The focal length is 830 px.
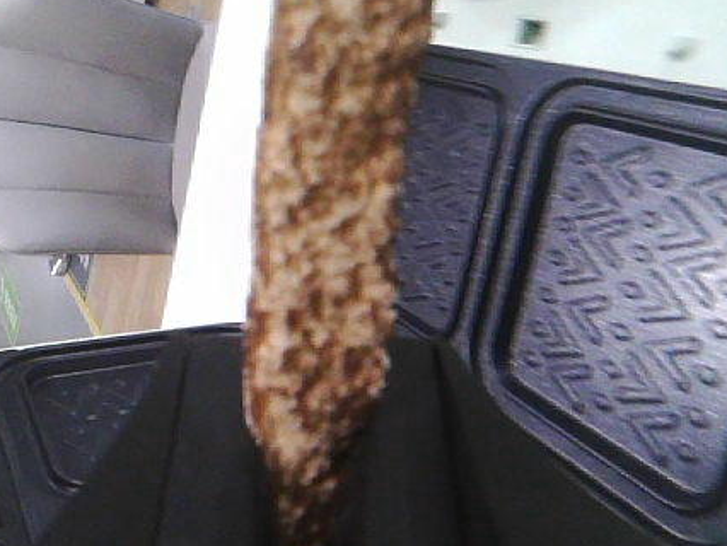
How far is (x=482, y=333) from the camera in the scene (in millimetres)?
330

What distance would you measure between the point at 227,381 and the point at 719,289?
192 mm

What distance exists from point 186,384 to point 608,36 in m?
0.230

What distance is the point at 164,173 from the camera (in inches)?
61.61

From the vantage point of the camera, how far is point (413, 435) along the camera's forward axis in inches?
3.76

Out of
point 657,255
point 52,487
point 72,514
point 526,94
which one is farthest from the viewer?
point 526,94

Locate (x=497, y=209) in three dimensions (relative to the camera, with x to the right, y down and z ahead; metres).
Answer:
(0.052, -0.025, 0.326)

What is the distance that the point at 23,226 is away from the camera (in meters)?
1.383

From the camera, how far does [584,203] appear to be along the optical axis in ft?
0.970

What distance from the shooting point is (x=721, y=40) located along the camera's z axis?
0.818 ft

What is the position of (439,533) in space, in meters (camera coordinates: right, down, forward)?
(0.007, 0.025, 0.083)

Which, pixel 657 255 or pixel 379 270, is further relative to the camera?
pixel 657 255

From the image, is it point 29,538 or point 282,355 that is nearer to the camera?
point 282,355

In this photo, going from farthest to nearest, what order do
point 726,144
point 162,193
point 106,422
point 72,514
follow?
point 162,193 > point 106,422 > point 726,144 > point 72,514

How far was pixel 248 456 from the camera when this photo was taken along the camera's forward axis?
89mm

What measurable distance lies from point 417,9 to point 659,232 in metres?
0.212

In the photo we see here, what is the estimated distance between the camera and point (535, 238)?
1.029ft

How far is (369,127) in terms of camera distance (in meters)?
0.080

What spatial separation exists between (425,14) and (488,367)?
0.852 feet

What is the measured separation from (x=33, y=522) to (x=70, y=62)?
1.322 m

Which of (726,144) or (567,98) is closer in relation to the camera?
(726,144)

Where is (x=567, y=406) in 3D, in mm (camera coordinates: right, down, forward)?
(69, 45, 298)

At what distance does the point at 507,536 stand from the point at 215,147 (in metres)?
0.647
